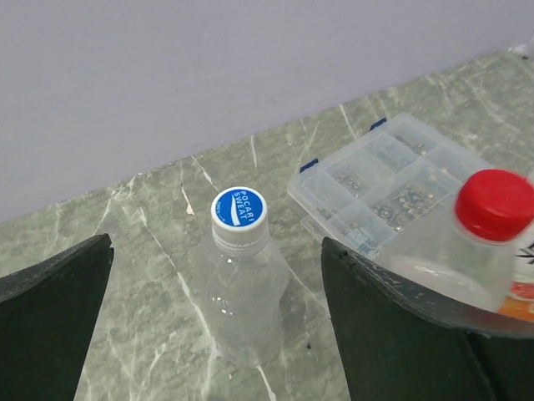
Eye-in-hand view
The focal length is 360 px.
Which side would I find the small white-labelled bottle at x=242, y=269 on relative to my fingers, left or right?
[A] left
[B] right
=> B
